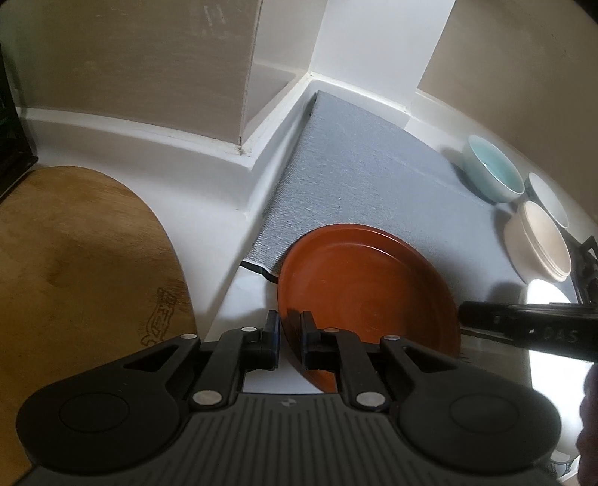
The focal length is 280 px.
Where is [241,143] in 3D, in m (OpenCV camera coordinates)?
(-0.044, -0.083, 0.208)

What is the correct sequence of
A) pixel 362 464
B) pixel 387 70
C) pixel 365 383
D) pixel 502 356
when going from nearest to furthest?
pixel 362 464 → pixel 365 383 → pixel 502 356 → pixel 387 70

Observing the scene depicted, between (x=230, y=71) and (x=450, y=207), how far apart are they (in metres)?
0.300

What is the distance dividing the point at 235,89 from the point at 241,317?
155mm

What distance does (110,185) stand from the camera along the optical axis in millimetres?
213

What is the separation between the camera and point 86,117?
20.4cm

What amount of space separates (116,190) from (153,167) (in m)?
0.041

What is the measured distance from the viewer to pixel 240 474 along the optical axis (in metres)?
0.037

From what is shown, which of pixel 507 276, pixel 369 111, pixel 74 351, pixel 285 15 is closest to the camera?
pixel 74 351

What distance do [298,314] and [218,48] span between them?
0.596ft

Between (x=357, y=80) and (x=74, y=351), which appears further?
(x=357, y=80)

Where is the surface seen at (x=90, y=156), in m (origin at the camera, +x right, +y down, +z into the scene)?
(-0.222, -0.099, 0.227)

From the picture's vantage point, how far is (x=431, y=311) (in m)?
0.209

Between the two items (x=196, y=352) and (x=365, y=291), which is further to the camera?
(x=365, y=291)

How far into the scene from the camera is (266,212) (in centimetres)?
23.1

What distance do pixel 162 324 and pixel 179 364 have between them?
0.102 m

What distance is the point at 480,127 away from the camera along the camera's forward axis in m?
0.446

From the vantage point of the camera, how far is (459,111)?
446mm

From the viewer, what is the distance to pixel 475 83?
390 mm

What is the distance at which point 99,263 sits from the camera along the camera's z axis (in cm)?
17.0

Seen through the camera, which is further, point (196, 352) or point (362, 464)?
point (196, 352)

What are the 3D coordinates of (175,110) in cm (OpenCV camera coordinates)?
(-9.8, -11.1, 18.9)

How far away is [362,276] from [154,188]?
20.3cm
